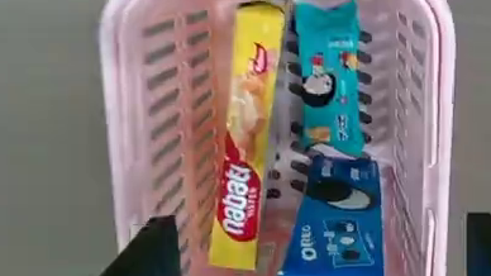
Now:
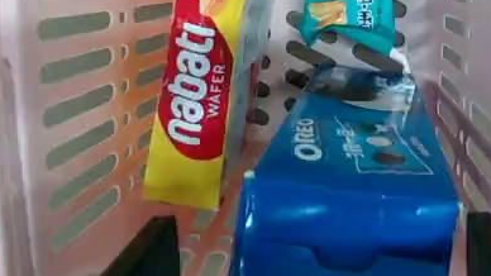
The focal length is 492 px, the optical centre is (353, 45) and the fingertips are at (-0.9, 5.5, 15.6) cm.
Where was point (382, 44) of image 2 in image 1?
[354, 149]
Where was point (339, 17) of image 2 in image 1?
[326, 136]
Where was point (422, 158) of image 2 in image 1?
[369, 251]
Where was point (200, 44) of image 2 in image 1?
[241, 177]
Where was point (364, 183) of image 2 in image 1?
out of view
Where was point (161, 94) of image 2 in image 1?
[218, 202]
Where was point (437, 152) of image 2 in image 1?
[378, 244]
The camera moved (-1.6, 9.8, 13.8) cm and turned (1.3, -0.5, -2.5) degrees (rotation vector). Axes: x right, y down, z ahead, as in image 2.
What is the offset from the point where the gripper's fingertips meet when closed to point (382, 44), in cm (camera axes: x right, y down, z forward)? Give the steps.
In image 1: (354, 149)
Lens distortion: small
Corrected for the turn = (354, 149) rotated by (-1.3, 0.5, 2.5) degrees = (354, 161)
Shift in y = 161 - 44 = 117 px
Pixels from centre = 161 - 45 = 116 px
Depth = (focal length * move down - pixels from centre * move ahead) / shift = (492 * 9.8 - 116 * 13.8) / 117 = (4821.6 - 1600.8) / 117 = 3220.8 / 117 = 27.5 cm
Right of the camera = (x - centre x) * depth / focal length = (382 - 353) * 27.5 / 492 = 1.6 cm
Down from the camera = (y - centre y) * depth / focal length = (44 - 45) * 27.5 / 492 = -0.1 cm
From the fingertips = (right, down, depth) - fingertips = (1.6, -0.1, 27.5) - (-0.9, 5.5, 15.6) = (2.5, -5.6, 11.9) cm
Would closing now pinch that exact spot? no
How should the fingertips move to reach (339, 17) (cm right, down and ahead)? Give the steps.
In image 1: (326, 136)
Lens distortion: small
Corrected for the turn = (326, 136) rotated by (-1.3, 0.5, 2.5) degrees = (326, 146)
Shift in y = 146 - 17 = 129 px
Pixels from centre = 146 - 45 = 101 px
Depth = (focal length * move down - pixels from centre * move ahead) / shift = (492 * 9.8 - 101 * 13.8) / 129 = (4821.6 - 1393.8) / 129 = 3427.8 / 129 = 26.6 cm
Right of the camera = (x - centre x) * depth / focal length = (339 - 353) * 26.6 / 492 = -0.8 cm
Down from the camera = (y - centre y) * depth / focal length = (17 - 45) * 26.6 / 492 = -1.5 cm
From the fingertips = (right, down, depth) - fingertips = (-0.8, -1.5, 26.6) - (-0.9, 5.5, 15.6) = (0.1, -7.0, 11.0) cm
Would closing now pinch that exact spot? no
